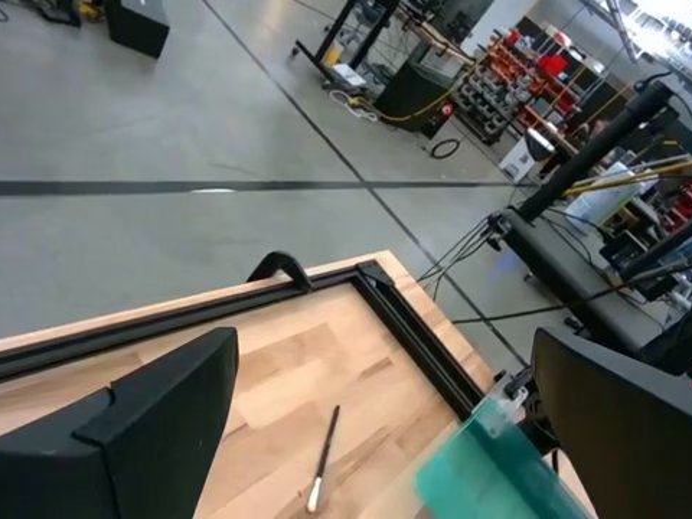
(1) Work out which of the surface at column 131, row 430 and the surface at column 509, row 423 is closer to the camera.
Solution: the surface at column 131, row 430
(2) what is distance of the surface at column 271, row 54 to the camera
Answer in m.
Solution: approx. 4.28 m
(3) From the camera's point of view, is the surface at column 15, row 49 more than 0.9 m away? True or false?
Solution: true
